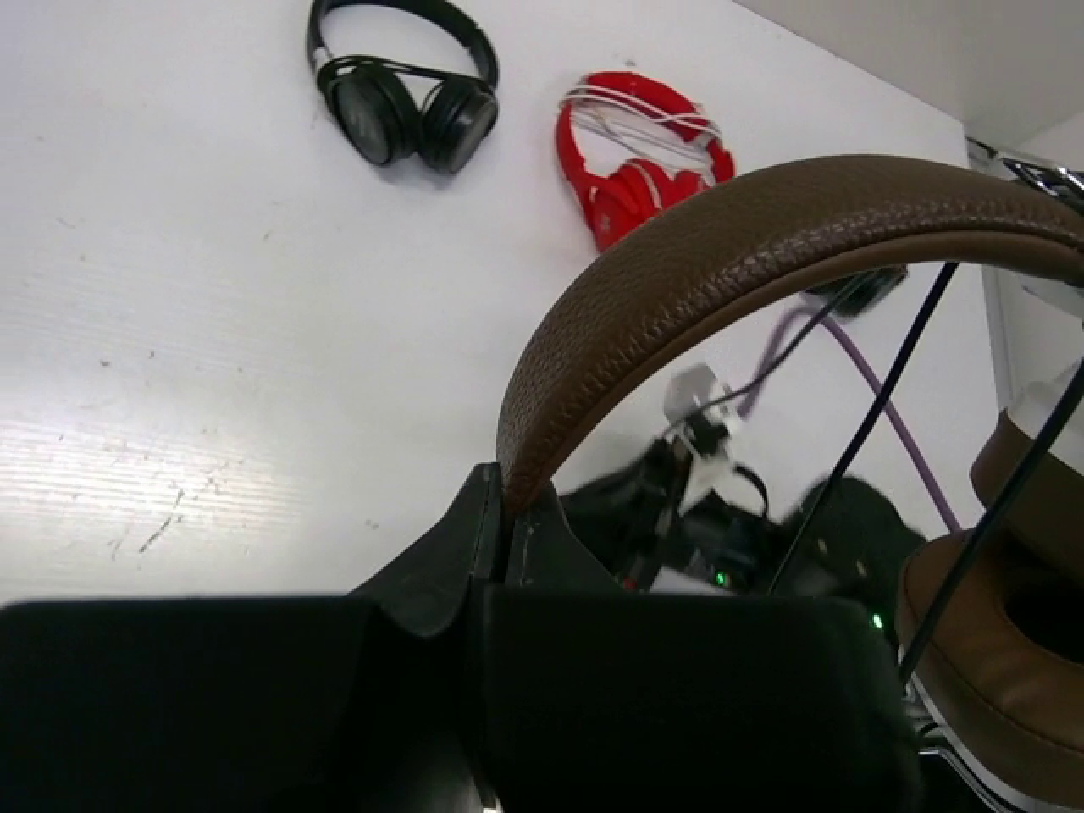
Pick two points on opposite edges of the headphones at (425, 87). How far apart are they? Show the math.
Actual size: about 12.9 cm
Edges: (319, 87), (495, 87)
Apparent size = 495 - 319 = 176 px
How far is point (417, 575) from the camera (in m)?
0.088
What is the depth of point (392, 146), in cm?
46.3
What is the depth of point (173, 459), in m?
0.401
